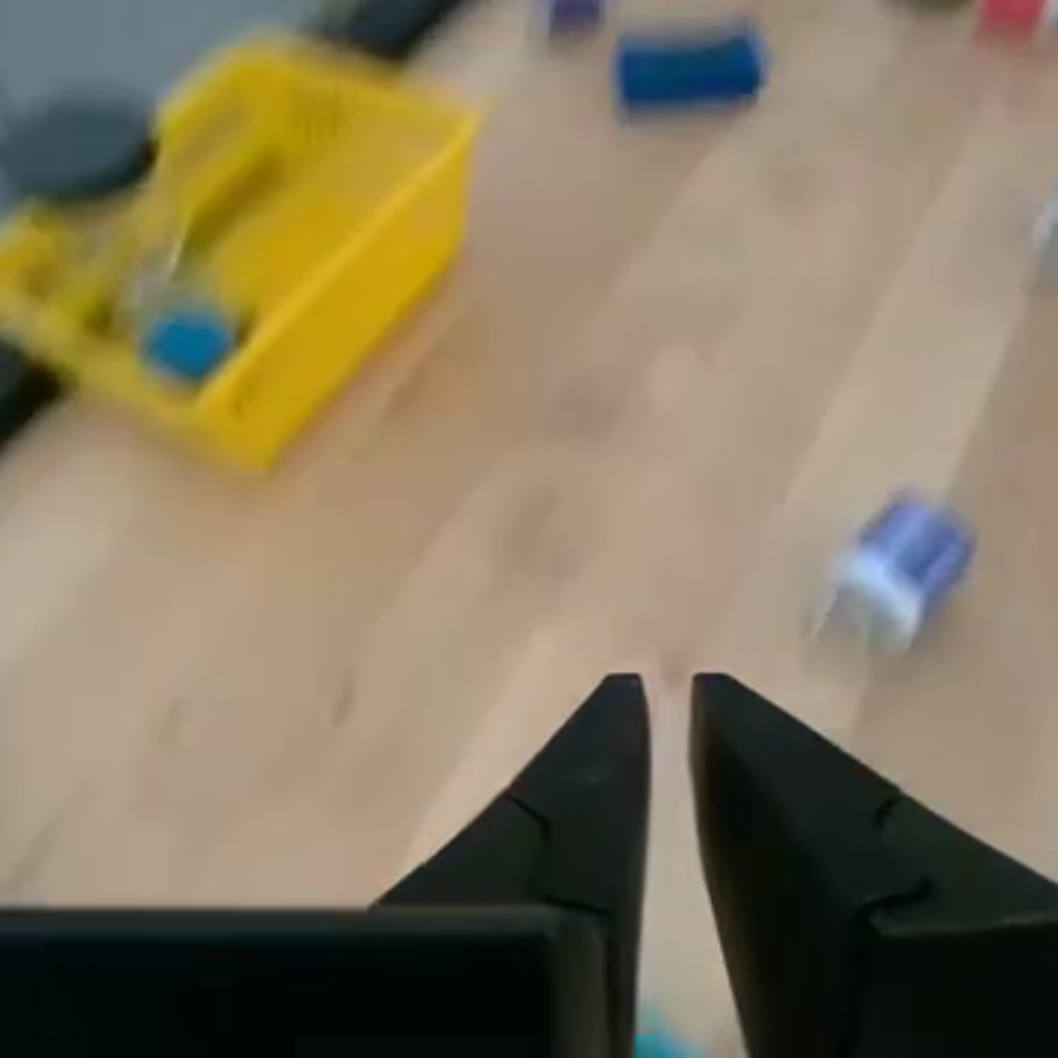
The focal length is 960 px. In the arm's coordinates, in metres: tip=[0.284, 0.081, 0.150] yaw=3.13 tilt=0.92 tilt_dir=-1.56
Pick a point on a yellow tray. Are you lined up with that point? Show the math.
Yellow tray: pixel (307, 189)
Where the gripper would land, going straight down: (630, 950)
Error right in the picture ≈ -0.126 m
Error up in the picture ≈ 0.293 m
Picture right, in the arm's axes = (cos(yaw), sin(yaw)) = (cos(3.13), sin(3.13)) = (-1.000, 0.012)
Picture up, in the arm's axes = (-sin(yaw), cos(yaw)) = (-0.012, -1.000)
Move = error right × picture right + error up × picture up = -0.126 × (-1.000, 0.012) + 0.293 × (-0.012, -1.000) = (0.122, -0.295) m
Goal = tip + move = (0.284, 0.081) + (0.122, -0.295) = (0.406, -0.214) m
Length of the move = √(0.122² + (-0.295)²) = 0.319 m
Lined up (within 0.02 m)? 0.319 ≥ 0.02, so no
